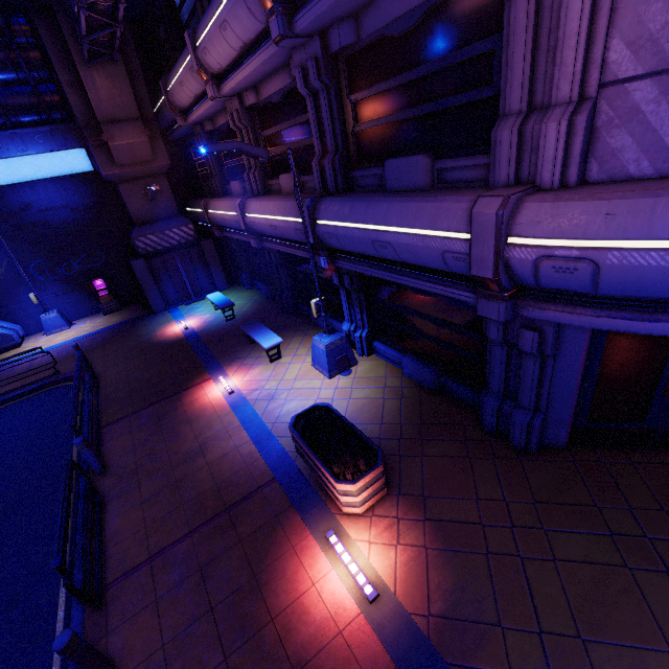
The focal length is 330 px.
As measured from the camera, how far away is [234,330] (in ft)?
44.7

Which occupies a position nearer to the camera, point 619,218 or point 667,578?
point 619,218

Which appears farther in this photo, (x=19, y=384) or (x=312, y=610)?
(x=19, y=384)

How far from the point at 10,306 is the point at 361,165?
1947 centimetres

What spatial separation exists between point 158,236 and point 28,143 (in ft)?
20.2

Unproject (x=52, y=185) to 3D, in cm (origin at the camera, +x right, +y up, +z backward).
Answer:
(-1376, 728, -1634)

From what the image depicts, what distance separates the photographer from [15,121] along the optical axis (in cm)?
1464

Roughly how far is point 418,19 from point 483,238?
12.6 feet

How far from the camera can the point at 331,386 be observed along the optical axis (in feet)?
30.3

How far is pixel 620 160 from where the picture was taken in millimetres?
3889

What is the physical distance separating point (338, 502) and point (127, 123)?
16988 millimetres

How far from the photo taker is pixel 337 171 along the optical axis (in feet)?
25.7

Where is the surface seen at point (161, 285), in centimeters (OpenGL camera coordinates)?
(-879, 247, -1700)

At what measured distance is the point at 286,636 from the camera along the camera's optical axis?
455 cm

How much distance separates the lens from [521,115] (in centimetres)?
430

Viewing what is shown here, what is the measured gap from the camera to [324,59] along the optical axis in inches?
268

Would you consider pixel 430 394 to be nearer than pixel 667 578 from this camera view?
No

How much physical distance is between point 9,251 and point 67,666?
59.1 ft

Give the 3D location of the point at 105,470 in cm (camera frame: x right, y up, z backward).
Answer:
(-540, -321, -788)

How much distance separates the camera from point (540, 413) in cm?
599

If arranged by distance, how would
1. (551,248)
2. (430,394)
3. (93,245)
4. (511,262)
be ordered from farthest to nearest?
(93,245)
(430,394)
(511,262)
(551,248)

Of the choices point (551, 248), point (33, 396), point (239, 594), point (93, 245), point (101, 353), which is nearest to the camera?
point (551, 248)

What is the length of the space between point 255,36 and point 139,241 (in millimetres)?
11827
